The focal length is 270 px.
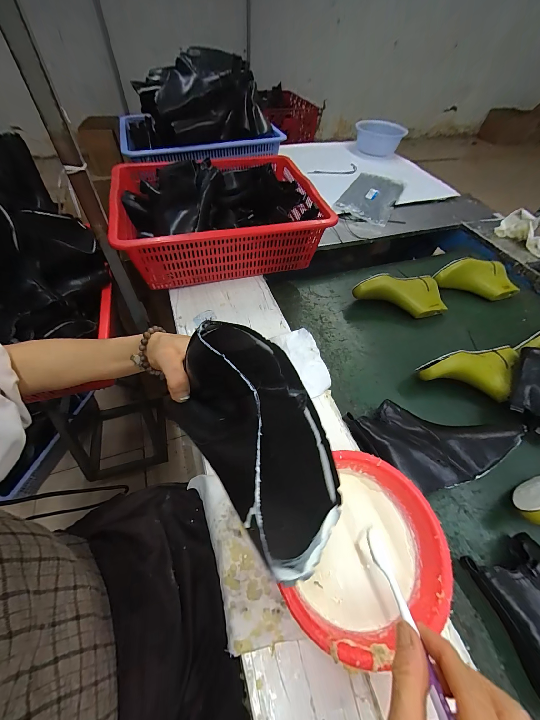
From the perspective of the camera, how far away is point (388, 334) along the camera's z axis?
26.09 inches

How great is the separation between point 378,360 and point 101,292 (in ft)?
2.031

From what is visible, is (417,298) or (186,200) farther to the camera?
(417,298)

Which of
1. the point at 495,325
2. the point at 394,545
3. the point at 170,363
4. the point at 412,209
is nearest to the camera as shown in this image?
the point at 170,363

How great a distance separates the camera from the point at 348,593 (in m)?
0.314

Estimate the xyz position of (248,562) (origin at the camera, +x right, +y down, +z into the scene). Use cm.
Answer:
(-2.8, 25.7, 34.7)

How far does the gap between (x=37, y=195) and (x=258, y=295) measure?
1.835 feet

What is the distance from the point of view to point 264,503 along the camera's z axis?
0.246 metres

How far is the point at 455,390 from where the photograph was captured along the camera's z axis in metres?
0.567

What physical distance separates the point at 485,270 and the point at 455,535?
0.648m

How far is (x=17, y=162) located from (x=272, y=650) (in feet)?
3.142

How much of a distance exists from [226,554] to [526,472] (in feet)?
1.699

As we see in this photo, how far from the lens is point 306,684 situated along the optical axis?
0.295m

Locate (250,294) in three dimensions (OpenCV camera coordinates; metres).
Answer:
(-0.048, -0.159, 0.639)

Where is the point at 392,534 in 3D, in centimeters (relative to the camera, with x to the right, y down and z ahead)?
(15.5, 22.2, 35.2)

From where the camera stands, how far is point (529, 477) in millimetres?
470

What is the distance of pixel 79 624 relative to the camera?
223 millimetres

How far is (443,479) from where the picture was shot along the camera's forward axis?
0.399m

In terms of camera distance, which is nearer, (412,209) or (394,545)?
(394,545)

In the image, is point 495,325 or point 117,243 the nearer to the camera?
point 117,243

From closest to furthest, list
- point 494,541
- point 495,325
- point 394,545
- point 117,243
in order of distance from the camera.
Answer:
point 394,545 < point 494,541 < point 117,243 < point 495,325

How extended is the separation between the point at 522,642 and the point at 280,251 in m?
0.711

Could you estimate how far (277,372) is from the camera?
0.259 meters
